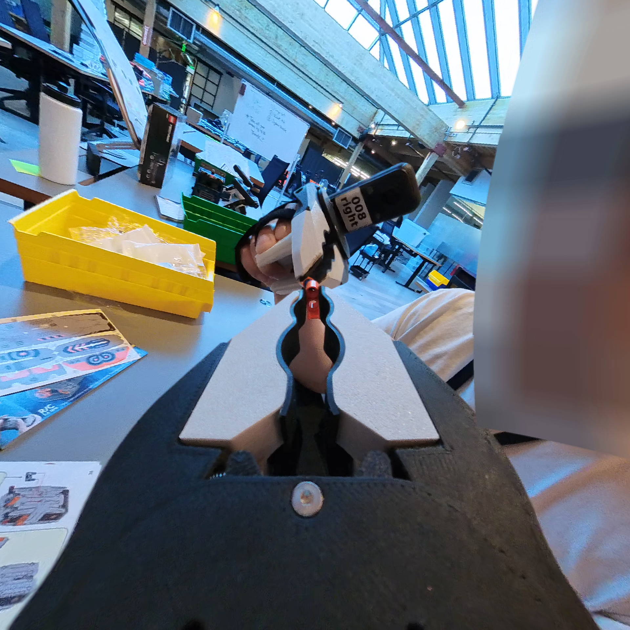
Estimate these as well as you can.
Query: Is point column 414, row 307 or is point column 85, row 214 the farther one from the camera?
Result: point column 85, row 214
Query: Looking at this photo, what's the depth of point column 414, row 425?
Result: roughly 6.7 centimeters
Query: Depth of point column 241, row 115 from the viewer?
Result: roughly 319.5 centimeters
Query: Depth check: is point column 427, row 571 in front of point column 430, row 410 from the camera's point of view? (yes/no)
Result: yes
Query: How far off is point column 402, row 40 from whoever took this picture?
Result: roughly 476.0 centimeters
